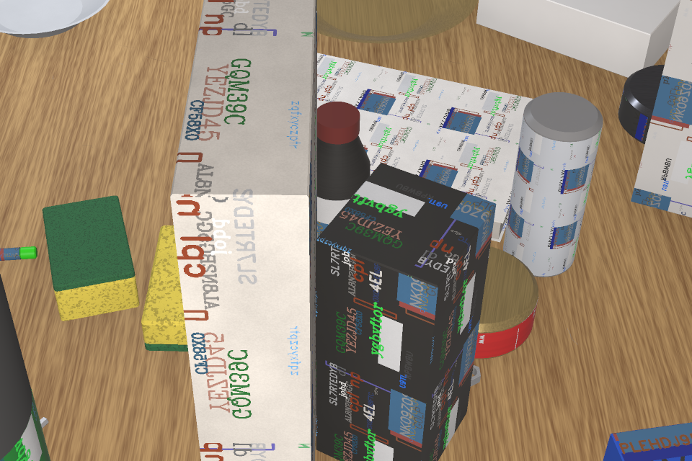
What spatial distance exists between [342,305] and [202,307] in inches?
5.89

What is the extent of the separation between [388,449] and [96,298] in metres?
0.241

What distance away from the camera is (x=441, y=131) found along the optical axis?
925 millimetres

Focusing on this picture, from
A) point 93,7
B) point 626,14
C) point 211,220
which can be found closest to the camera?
point 211,220

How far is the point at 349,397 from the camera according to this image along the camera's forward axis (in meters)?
0.660

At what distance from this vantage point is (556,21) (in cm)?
103.0

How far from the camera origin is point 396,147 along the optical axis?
2.982 feet

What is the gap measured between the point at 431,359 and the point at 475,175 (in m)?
0.307

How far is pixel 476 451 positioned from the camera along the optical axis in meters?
0.715

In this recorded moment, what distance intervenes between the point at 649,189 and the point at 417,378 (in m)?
0.347

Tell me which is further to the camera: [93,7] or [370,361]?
[93,7]

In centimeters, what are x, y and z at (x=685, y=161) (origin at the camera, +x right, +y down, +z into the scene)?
(25.5, -5.2, 85.1)

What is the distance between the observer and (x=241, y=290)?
0.467m

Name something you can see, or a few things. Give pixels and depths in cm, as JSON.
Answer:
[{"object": "can", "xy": [552, 181], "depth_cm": 76.4}, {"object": "box", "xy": [398, 317], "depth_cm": 59.5}]

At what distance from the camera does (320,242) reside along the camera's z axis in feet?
1.934

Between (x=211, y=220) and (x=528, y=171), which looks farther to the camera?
(x=528, y=171)

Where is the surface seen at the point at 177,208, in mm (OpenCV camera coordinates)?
(-65, -8, 437)

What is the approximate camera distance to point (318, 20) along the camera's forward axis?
1.071m
